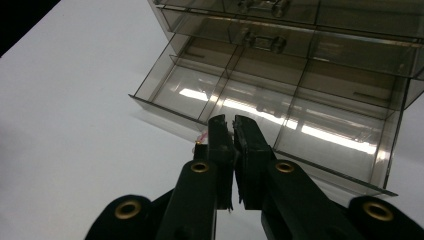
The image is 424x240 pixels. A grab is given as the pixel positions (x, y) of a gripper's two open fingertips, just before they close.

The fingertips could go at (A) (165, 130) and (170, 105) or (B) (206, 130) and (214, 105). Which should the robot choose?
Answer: A

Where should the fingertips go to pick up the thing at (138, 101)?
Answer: [[162, 128], [177, 108]]

